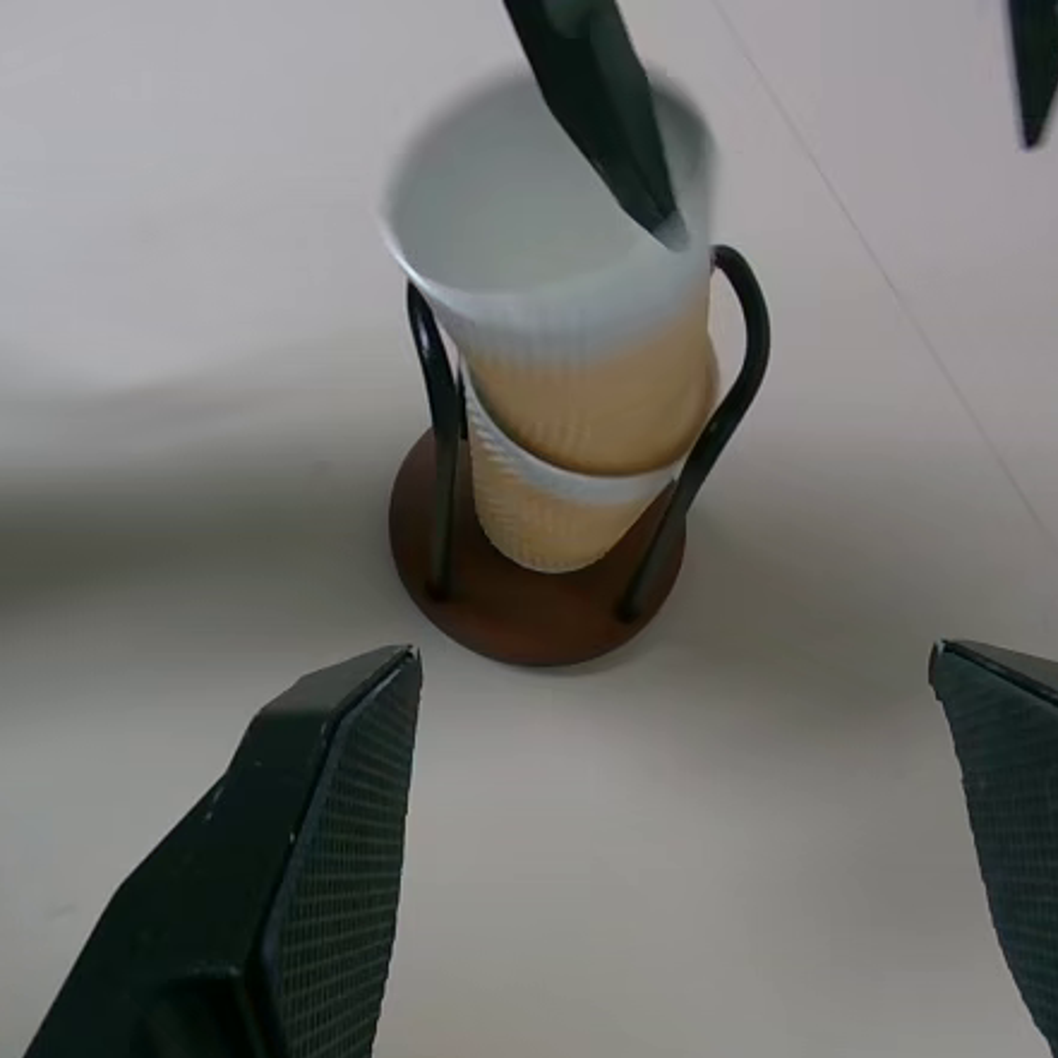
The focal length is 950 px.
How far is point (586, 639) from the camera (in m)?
0.32
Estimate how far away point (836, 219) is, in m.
0.41
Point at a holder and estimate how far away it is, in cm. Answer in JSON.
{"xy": [502, 610], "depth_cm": 31.6}
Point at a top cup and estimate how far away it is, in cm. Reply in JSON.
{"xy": [576, 317], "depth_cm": 18.5}
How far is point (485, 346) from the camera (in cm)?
20.1
